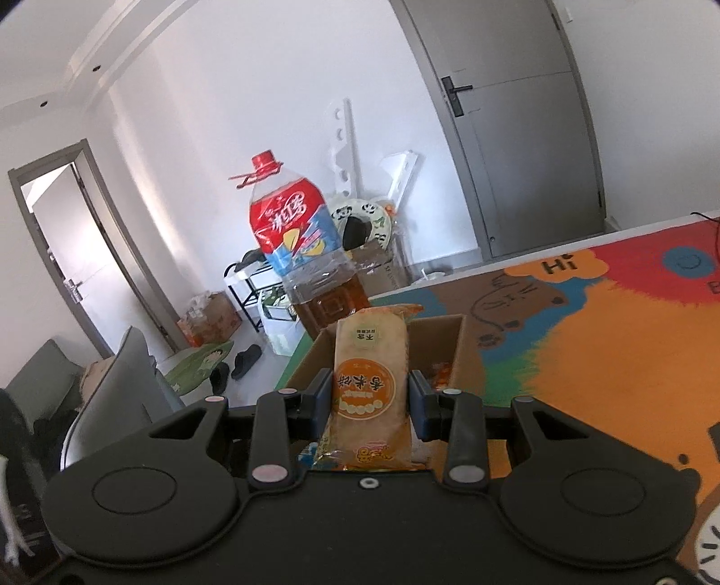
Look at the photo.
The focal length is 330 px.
Operator: The box located at <441, 338> and the pale rice-cracker packet located at <369, 347>: which one is nearer to the camera? Return JSON.
Robot: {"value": "pale rice-cracker packet"}
Operator: Let me check the distance from the box located at <441, 338> to point <638, 407>. [metres] Return JSON.
Robot: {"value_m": 0.207}
Operator: Estimate depth: point <642, 216>. [metres] Return JSON.
Robot: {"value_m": 1.204}
Operator: Compute the depth of the colourful table mat located at <608, 351> in camera coordinates. [metres] Return JSON.
Robot: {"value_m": 0.291}
